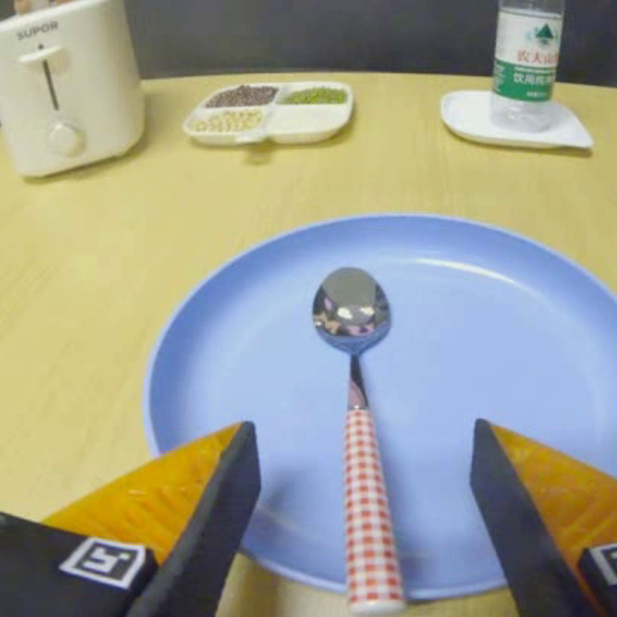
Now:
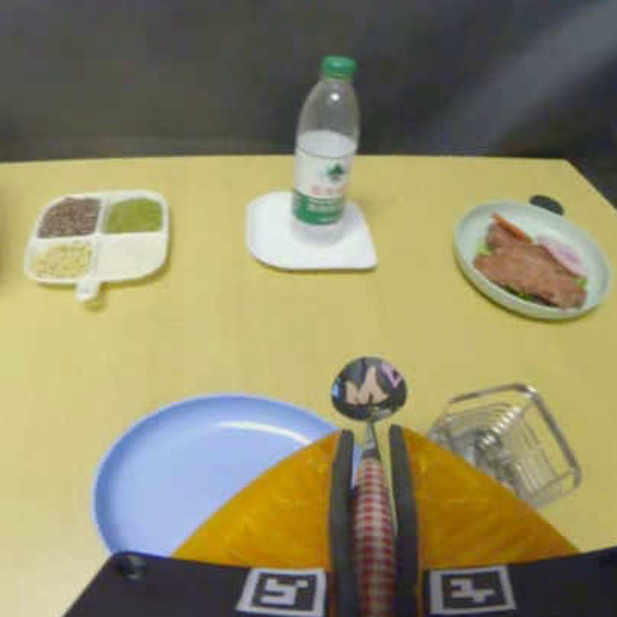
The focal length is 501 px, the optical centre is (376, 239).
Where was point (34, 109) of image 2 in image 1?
[214, 37]
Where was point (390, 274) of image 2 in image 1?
[610, 163]
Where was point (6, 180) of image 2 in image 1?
[176, 87]
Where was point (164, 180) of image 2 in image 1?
[348, 81]
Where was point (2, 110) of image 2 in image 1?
[182, 38]
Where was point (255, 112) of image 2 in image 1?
[444, 44]
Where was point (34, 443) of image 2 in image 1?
[122, 278]
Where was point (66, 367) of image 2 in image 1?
[202, 209]
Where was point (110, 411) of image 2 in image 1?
[243, 249]
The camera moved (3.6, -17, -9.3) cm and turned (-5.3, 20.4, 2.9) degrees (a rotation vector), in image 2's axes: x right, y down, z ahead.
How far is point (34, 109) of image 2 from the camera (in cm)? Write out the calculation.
Same point in image 1: (214, 37)
Lens distortion: too large to triangulate
Depth ≈ 62.3 cm
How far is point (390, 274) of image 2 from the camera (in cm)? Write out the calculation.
Same point in image 1: (610, 163)
Lens distortion: too large to triangulate
Depth ≈ 54.9 cm
